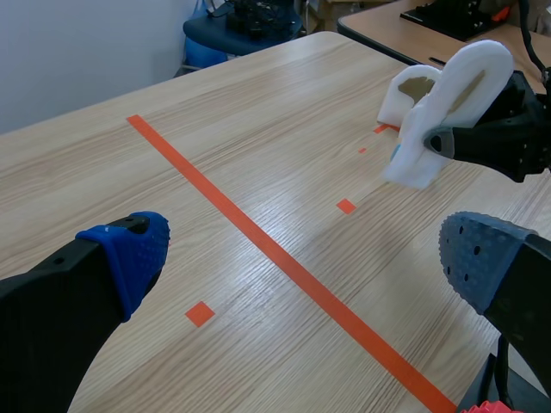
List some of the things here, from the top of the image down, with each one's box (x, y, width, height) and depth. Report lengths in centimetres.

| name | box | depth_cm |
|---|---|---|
| blue plastic bag | [185, 0, 42, 68] | 195.6 |
| dark blue chair | [183, 3, 119, 53] | 151.7 |
| red plastic object | [492, 6, 19, 16] | 94.4 |

